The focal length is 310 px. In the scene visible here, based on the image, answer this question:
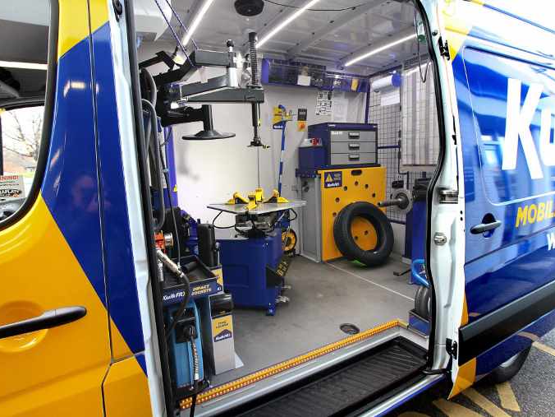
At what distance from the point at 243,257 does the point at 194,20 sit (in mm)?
2279

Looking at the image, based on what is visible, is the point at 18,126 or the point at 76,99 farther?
the point at 18,126

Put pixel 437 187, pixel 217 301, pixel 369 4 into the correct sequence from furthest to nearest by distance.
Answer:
pixel 369 4
pixel 217 301
pixel 437 187

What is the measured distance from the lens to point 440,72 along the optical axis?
1.31 meters

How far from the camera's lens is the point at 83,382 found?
0.78 meters

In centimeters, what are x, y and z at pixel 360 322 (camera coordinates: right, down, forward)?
(70, 98, 273)

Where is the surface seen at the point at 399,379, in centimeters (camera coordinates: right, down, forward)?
(56, 79, 148)

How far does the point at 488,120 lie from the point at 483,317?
2.93ft

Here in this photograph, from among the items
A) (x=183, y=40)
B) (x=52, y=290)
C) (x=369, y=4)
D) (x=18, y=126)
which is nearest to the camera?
(x=52, y=290)

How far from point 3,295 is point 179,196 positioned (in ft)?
10.9

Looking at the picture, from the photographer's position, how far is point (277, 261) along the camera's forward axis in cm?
307

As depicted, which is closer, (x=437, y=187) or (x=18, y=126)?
(x=18, y=126)

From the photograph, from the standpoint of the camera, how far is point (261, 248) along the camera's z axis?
2789mm

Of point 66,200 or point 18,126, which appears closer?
point 66,200

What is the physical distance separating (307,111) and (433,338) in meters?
3.94

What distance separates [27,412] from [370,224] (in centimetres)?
422

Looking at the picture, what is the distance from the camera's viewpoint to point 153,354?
0.88 m

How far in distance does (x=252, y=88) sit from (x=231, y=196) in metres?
2.53

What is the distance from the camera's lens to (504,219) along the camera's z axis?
4.83 ft

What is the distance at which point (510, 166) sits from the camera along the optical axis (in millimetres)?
1498

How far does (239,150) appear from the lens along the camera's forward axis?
169 inches

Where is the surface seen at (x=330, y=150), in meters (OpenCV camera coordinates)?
(0.69, -0.76, 4.17)

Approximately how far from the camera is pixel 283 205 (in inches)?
118
